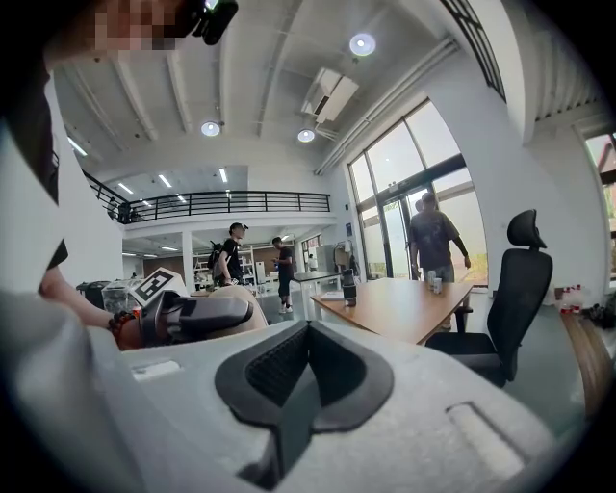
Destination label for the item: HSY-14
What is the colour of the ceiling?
The ceiling is white.
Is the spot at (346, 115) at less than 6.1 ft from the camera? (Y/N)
N
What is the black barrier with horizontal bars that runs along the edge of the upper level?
A railing
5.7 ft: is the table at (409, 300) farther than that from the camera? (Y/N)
N
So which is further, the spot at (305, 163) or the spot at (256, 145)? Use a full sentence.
Of the spot at (305, 163) and the spot at (256, 145), the more distant from the viewpoint is the spot at (305, 163).
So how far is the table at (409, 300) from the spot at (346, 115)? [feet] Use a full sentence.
Measured point to point, the table at (409, 300) and the spot at (346, 115) are 18 ft apart.
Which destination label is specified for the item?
The specified destination label is HSY-14.
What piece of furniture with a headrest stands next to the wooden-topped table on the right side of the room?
An office chair
